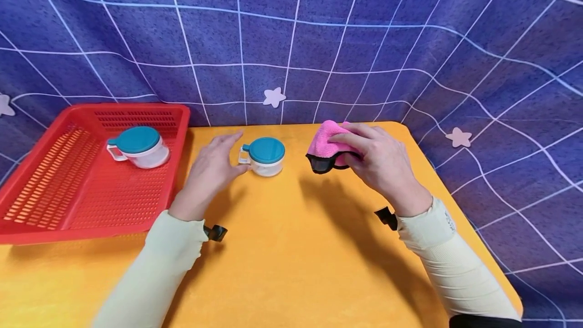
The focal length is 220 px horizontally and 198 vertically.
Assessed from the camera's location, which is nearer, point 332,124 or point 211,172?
point 211,172

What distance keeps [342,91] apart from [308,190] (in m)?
0.31

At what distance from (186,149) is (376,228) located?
529mm

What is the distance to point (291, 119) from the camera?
0.66 m

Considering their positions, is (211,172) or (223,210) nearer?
(211,172)

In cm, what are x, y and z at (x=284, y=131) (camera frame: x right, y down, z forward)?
(-3.9, -10.7, 65.5)

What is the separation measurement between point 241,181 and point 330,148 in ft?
0.87

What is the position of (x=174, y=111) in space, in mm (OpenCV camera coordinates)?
(-309, -147, 545)

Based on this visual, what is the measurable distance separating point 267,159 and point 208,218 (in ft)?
0.62

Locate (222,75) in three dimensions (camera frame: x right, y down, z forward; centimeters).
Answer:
(-17.1, -22.5, 49.9)

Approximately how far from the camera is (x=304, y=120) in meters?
0.67

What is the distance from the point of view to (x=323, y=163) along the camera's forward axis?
15.44 inches

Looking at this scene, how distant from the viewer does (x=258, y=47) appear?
1.521ft

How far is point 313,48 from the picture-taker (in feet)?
1.54

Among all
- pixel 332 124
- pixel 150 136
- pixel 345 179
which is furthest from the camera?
pixel 345 179

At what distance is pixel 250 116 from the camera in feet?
2.04

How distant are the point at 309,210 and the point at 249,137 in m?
0.29

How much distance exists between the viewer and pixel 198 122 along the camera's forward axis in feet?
2.02

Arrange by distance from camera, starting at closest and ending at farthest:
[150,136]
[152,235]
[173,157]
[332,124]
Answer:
[152,235] < [332,124] < [173,157] < [150,136]

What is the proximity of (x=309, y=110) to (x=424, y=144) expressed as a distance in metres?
0.38

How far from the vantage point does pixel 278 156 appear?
495mm

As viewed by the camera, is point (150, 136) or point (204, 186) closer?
point (204, 186)

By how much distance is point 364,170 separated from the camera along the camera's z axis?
1.067ft
